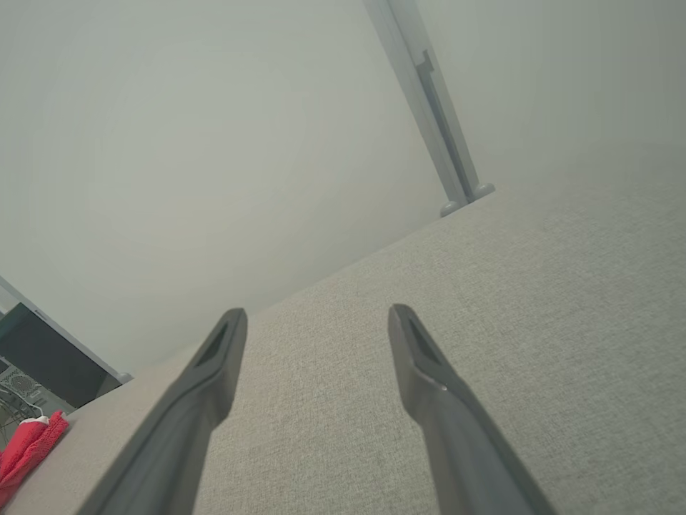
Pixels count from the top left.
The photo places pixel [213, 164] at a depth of 61.9 centimetres.
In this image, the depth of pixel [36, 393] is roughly 96.8 centimetres.
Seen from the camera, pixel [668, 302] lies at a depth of 22.4 centimetres.
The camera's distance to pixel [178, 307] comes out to 74.8 centimetres.
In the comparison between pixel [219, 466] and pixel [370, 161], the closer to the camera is pixel [219, 466].
